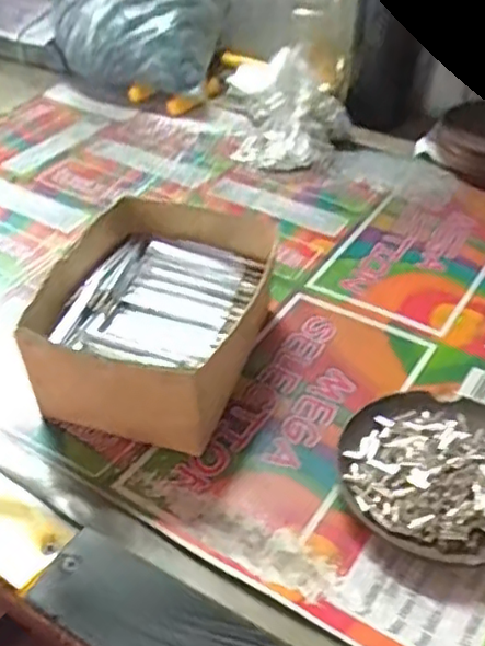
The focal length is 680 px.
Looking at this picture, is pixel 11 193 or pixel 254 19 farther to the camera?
pixel 254 19

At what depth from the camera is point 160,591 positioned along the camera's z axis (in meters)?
0.320

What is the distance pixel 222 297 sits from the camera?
0.461 metres

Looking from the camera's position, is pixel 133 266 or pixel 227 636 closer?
pixel 227 636

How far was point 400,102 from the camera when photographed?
71.3 cm

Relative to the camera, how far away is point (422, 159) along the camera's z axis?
0.657 m

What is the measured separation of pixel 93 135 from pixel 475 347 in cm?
42.6

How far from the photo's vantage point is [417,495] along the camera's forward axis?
354 millimetres

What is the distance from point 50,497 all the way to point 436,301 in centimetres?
30.7

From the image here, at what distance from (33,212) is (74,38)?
23.3cm

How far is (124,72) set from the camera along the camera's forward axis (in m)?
0.731

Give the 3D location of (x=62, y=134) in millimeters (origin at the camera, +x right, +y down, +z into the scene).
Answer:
(-176, -181, 697)

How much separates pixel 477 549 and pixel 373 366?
0.149 metres

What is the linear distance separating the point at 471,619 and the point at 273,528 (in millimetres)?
109

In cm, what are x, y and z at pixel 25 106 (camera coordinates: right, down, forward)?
(-22.2, -21.7, 73.1)

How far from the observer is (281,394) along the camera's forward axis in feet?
1.429

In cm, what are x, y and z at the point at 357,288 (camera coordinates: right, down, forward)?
(8.6, -2.4, 52.5)

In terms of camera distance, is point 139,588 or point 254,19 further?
point 254,19

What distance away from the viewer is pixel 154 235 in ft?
1.571

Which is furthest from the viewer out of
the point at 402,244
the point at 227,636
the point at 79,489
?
the point at 402,244

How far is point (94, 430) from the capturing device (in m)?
0.406

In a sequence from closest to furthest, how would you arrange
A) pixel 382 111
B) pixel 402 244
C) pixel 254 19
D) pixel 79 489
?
pixel 79 489 → pixel 402 244 → pixel 382 111 → pixel 254 19

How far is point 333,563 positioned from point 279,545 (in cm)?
2.9
